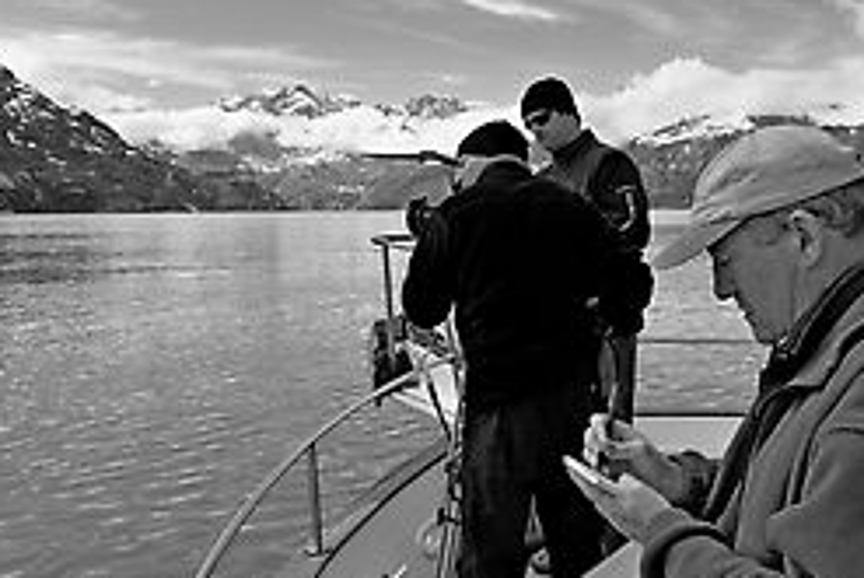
i need the depth for the baseball cap at 760,183
A) 79 centimeters B) 121 centimeters
Answer:
B)
i need the depth for the point at 533,467
A) 273 centimeters B) 183 centimeters C) 123 centimeters
Answer:
B)
Let me check the distance from the point at 533,467 to the baseball cap at 760,183.
A) 53 centimeters B) 85 centimeters
Answer:
B)
Tell me the distance from the camera to the point at 585,250.
A) 111 centimeters B) 183 centimeters
Answer:
B)
What's the distance from my viewpoint to the point at 816,530?
A) 388 centimeters B) 107 centimeters C) 204 centimeters D) 56 centimeters
Answer:
B)
Let me know the depth of the point at 781,222.
A) 183 centimeters B) 122 centimeters
Answer:
B)
